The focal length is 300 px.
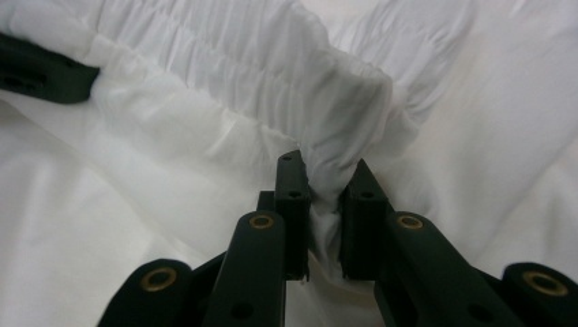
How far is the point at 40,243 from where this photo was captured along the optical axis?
0.144 meters

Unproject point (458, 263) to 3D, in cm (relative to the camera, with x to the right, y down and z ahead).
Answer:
(3.2, 1.9, 5.6)

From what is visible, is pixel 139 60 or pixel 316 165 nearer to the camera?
pixel 316 165

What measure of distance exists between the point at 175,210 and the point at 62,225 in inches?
2.14

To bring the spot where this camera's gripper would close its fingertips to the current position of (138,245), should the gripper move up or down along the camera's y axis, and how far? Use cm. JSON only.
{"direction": "down", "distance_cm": 2.7}

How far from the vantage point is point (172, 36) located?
0.167 meters

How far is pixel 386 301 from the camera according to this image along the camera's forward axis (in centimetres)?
6.9

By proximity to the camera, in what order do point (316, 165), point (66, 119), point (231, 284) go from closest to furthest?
point (231, 284), point (316, 165), point (66, 119)

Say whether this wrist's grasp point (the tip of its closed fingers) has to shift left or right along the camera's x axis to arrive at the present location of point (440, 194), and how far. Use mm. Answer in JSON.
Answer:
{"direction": "right", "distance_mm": 48}

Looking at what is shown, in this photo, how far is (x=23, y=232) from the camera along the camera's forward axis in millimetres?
145

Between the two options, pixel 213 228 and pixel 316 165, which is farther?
pixel 213 228

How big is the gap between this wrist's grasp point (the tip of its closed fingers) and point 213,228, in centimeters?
4.3

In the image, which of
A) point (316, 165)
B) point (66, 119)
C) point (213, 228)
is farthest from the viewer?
point (66, 119)

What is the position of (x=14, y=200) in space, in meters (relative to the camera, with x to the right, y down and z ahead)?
(-0.133, 0.018, 0.143)

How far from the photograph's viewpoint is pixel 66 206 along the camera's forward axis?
129mm

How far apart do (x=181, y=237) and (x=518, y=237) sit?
122 millimetres

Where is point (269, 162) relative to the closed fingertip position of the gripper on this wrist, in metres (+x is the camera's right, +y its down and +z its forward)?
(-0.017, -0.007, 0.015)

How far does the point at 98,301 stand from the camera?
12.9 cm

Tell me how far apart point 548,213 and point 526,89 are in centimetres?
7.1

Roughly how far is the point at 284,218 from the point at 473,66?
149 millimetres

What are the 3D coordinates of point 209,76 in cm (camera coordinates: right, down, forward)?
(-4.2, -4.6, 15.6)

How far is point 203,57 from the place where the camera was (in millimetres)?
160

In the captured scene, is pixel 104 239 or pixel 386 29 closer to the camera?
pixel 104 239

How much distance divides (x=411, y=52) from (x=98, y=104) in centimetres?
17.5

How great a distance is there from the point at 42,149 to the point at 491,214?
0.683 ft

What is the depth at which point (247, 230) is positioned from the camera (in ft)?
0.218

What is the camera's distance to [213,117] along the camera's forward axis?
0.471ft
